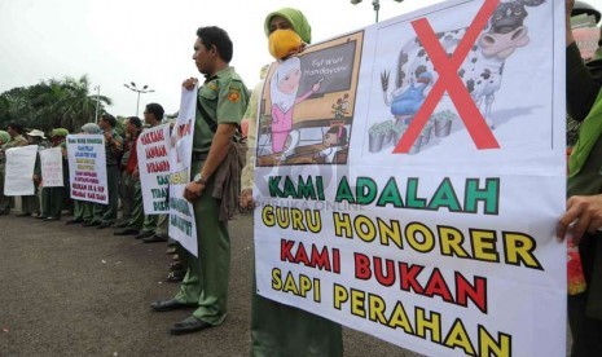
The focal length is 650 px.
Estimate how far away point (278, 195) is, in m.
2.621
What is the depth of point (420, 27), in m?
2.266
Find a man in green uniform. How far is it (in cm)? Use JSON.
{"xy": [201, 189], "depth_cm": 336.2}
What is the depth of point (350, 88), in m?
2.431
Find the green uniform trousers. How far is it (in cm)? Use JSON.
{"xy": [207, 260], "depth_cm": 350.0}
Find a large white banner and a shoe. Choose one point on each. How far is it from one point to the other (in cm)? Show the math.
Large white banner: pixel (183, 173), depth ≈ 348.0 cm
Shoe: pixel (170, 305), depth ≈ 382.5 cm
Gap in the image plane ≈ 79.2 cm
Depth gap = 382.5 − 348.0 = 34.5 cm
Distance = √(gap in the image plane² + depth gap²) = √(79.2² + 34.5²) = 86.4 cm
